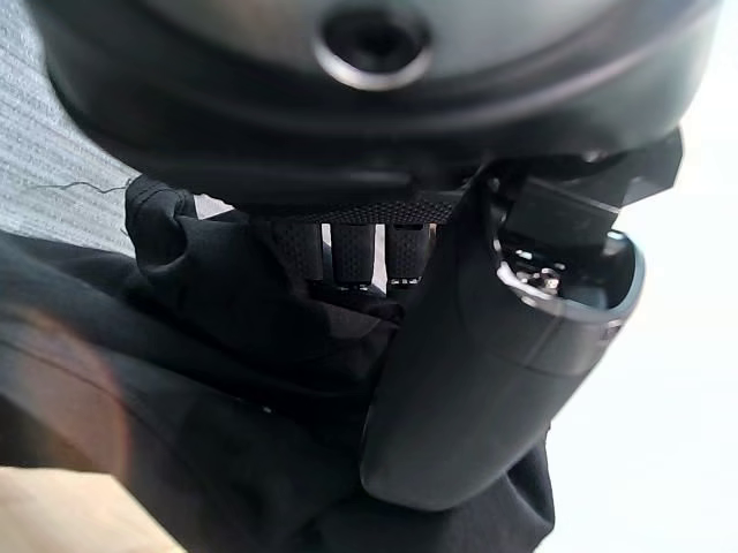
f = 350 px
| pixel 23,442 or pixel 661,163 farther away | pixel 23,442 |
| nearer the camera, pixel 344,378 or pixel 450,427 | pixel 450,427 |
| viewer distance to pixel 551,349 | 6 centimetres |
| point-to-point distance pixel 450,427–pixel 516,531 | 6 centimetres |
| pixel 285,163 range from camera | 6 centimetres |
| measured depth of pixel 516,531 | 11 centimetres |
| Euclidean pixel 551,349–pixel 661,163 | 4 centimetres |
